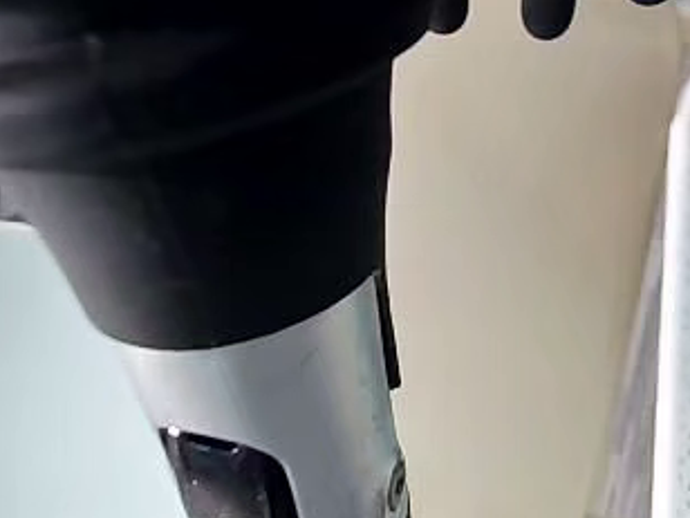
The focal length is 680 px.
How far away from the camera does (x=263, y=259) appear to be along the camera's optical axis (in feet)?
0.206

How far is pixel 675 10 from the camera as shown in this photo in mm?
357

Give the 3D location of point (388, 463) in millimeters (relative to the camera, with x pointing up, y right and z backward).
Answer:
(-25, 6, -86)

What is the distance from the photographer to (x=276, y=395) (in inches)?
2.81

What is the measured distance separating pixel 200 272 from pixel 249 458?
2.3cm

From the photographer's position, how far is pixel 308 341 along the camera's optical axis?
6.9cm

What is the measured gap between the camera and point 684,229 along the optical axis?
37.2 cm

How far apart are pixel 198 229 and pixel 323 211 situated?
0.036ft

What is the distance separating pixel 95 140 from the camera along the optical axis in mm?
55

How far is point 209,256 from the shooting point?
62 mm

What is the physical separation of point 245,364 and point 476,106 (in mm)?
378

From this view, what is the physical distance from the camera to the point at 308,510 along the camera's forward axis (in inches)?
3.16

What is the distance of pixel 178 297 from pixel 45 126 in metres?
0.018

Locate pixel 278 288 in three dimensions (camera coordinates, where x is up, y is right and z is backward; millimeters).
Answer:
(-2, -6, -65)

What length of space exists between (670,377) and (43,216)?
377mm

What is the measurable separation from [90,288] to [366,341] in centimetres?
2.7

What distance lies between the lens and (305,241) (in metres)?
0.063

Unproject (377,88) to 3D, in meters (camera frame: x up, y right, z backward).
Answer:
(0.016, 0.003, -0.063)
